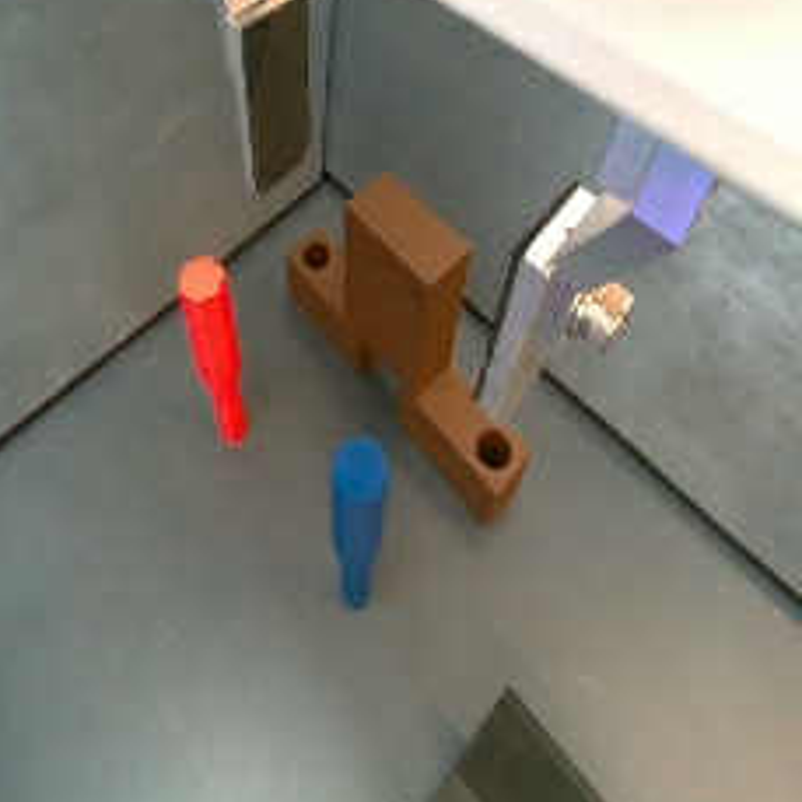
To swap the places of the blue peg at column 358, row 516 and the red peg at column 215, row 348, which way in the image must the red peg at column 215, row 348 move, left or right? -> right
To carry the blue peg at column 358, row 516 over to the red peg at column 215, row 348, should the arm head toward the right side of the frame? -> no
